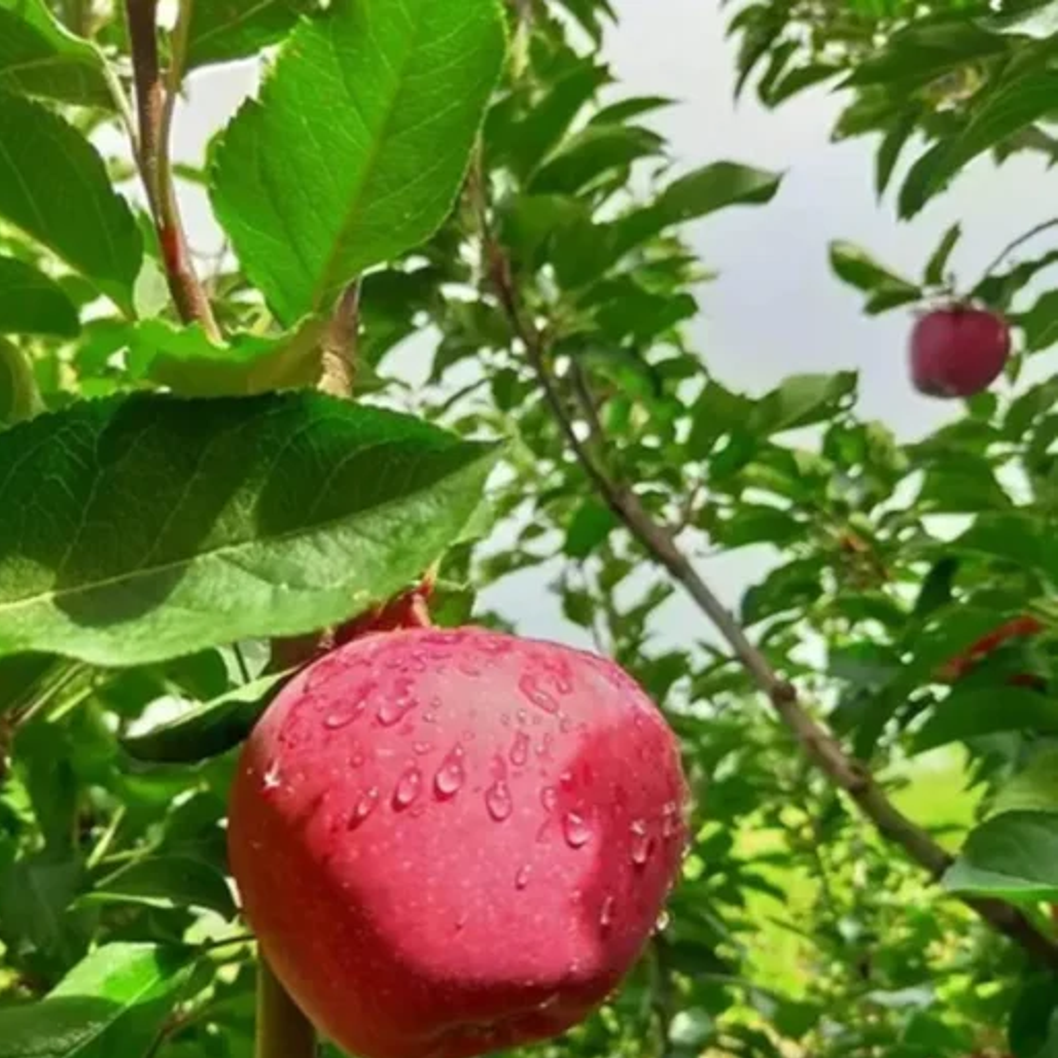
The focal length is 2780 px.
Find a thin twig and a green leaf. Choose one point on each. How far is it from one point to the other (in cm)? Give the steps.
Thin twig: at (342, 346), depth ≈ 49.8 cm
Green leaf: at (225, 359), depth ≈ 45.3 cm
Gap across the image ≈ 1.8 cm
Depth gap = 49.8 - 45.3 = 4.5 cm
Distance = √(gap across the image² + depth gap²) = √(1.8² + 4.5²) = 4.8 cm
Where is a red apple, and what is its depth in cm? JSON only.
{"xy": [455, 838], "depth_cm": 47.2}
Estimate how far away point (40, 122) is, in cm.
51.6
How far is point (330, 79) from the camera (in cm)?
46.4
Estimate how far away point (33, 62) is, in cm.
55.1
